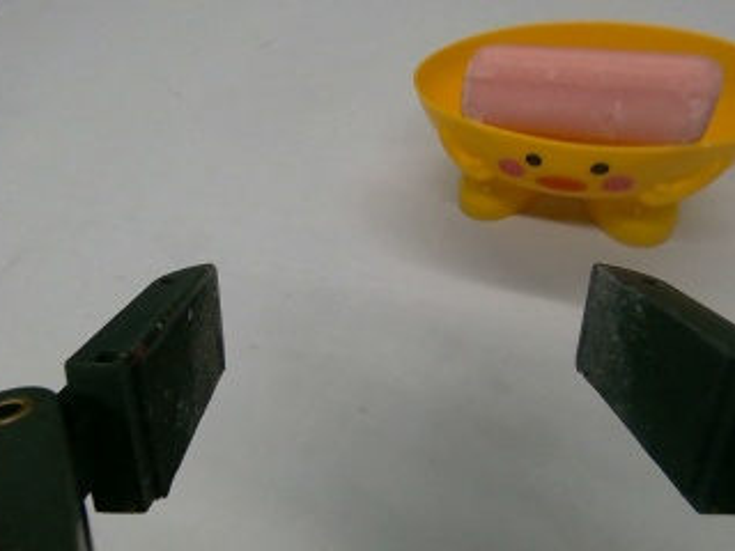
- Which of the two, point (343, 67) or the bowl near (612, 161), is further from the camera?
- point (343, 67)
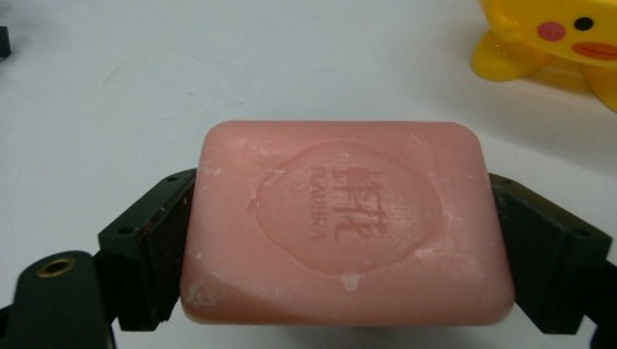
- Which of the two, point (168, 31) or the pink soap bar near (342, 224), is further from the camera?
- point (168, 31)
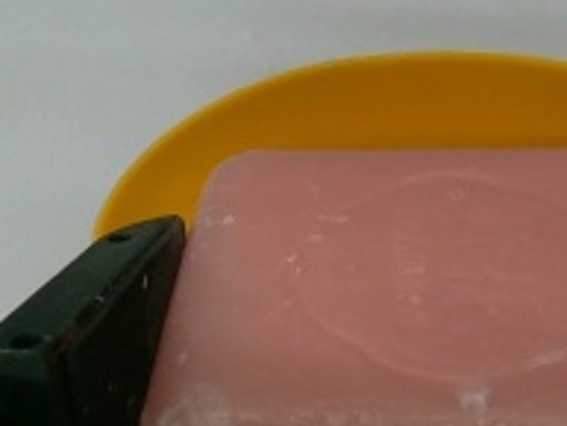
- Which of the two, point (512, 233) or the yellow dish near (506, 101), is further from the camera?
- the yellow dish near (506, 101)
